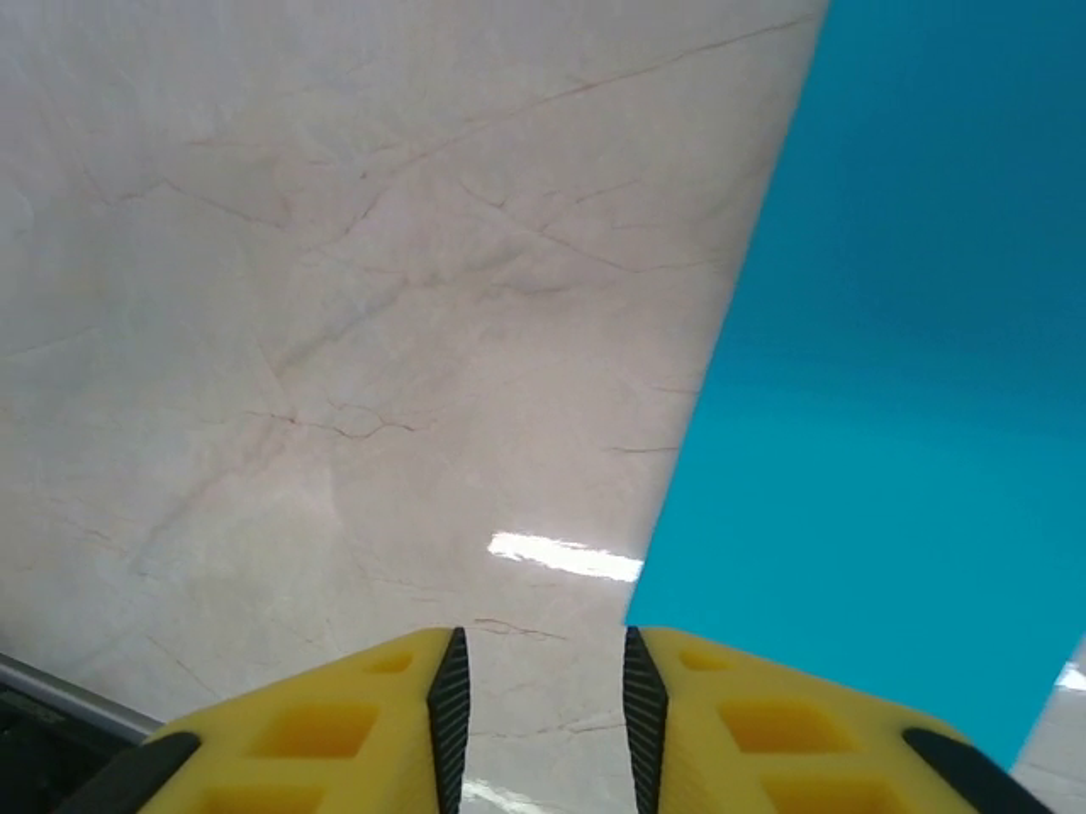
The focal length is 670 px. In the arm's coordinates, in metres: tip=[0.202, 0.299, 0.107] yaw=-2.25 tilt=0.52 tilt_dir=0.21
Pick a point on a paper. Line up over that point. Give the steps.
Paper: at (900, 373)
Spot straight below the gripper: (690, 489)
Offset right in the picture ≈ 0.050 m
Offset up in the picture ≈ 0.032 m
Picture right, in the arm's axes = (cos(yaw), sin(yaw)) = (cos(-2.25), sin(-2.25)) = (-0.628, -0.778)
Picture up, in the arm's axes = (-sin(yaw), cos(yaw)) = (0.778, -0.628)
Move = offset right × picture right + offset up × picture up = 0.050 × (-0.628, -0.778) + 0.032 × (0.778, -0.628) = (-0.007, -0.059) m
New position = tip + move = (0.202, 0.299) + (-0.007, -0.059) = (0.195, 0.240) m
Distance to move = √((-0.007)² + (-0.059)²) = 0.059 m
Lined up before moving (within 0.02 m)? 0.059 ≥ 0.02, so no
